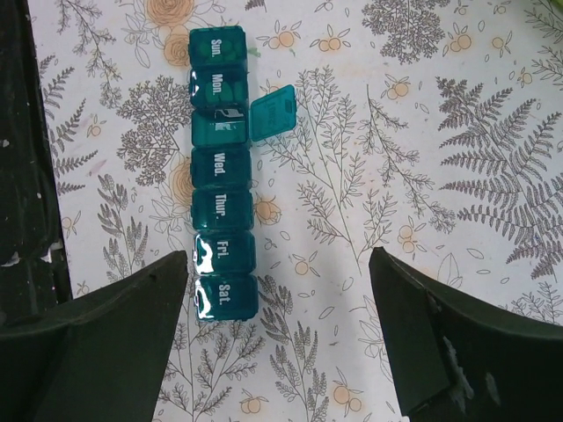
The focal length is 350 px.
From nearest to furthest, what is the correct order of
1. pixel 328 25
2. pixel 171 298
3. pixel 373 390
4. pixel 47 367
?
pixel 47 367
pixel 171 298
pixel 373 390
pixel 328 25

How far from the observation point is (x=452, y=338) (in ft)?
0.261

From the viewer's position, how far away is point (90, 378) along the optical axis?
0.076m

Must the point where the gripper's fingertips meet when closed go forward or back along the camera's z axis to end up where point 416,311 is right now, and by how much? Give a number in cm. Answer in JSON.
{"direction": "back", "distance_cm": 4.9}

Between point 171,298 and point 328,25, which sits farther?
point 328,25

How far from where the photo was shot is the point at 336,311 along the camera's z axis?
0.780ft

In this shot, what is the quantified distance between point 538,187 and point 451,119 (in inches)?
3.01

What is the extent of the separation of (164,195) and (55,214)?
0.087m

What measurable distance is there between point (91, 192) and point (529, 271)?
317 millimetres

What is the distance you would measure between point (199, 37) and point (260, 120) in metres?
0.078

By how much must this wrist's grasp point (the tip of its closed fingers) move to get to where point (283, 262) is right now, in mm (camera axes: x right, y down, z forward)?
(3, 14, 94)

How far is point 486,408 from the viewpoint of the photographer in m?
0.069

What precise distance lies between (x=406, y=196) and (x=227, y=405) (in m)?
0.191

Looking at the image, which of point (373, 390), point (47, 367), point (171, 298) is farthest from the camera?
point (373, 390)

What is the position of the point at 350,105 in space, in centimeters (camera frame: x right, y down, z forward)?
(5.0, -8.1, 25.3)

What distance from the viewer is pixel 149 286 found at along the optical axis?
10.8 cm

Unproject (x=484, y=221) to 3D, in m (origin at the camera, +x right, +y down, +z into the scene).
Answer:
(0.141, 0.004, 0.239)

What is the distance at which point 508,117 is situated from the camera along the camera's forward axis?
0.245 m

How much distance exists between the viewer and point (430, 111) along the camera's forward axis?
24.9 cm

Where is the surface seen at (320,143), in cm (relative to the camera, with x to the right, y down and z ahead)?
(2.8, -5.2, 25.1)

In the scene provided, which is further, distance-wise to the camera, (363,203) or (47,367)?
(363,203)

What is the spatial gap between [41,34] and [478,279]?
1.244 ft

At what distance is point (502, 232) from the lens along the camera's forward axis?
23.7 centimetres

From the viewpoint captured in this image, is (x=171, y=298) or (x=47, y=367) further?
(x=171, y=298)

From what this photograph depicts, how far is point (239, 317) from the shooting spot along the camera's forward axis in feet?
0.715

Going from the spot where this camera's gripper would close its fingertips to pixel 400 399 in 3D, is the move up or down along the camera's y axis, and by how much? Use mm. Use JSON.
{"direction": "down", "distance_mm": 43}

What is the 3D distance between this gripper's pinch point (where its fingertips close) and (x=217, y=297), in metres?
0.087
